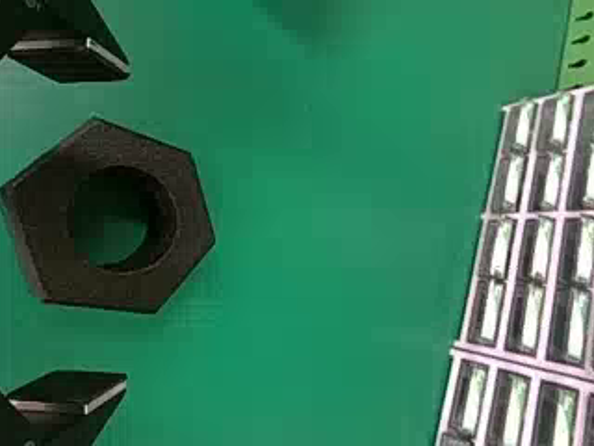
camera-to-surface at <593, 275> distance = 14.4 inches
black hexagonal nut pixel = <39, 218>
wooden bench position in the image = not in frame
